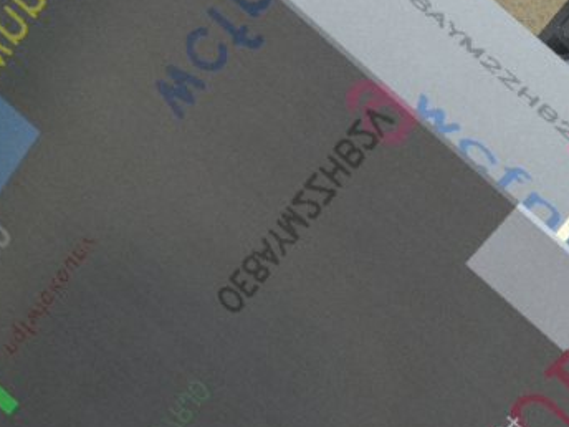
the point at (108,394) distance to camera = 42 centimeters
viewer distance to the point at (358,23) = 38 centimeters
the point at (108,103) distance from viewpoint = 40 centimeters
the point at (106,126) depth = 40 centimeters
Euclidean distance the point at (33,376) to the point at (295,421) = 6 centimeters
